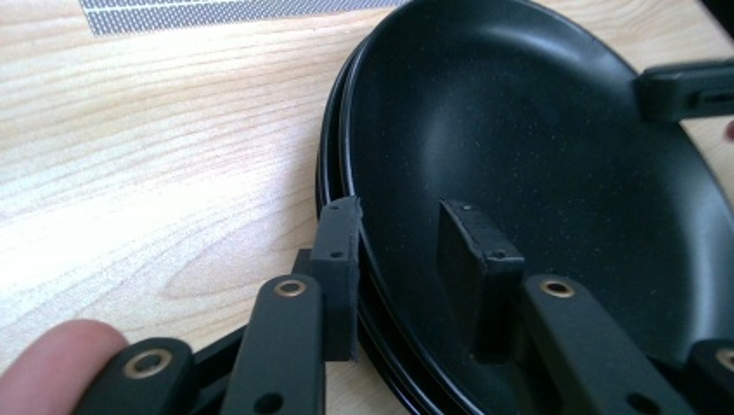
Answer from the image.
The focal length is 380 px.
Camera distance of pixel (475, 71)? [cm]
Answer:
19.0
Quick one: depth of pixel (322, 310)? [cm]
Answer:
6.8
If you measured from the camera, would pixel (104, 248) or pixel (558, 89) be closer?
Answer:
pixel (104, 248)
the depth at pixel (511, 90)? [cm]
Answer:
19.7
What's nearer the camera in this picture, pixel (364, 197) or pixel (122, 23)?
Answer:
pixel (364, 197)
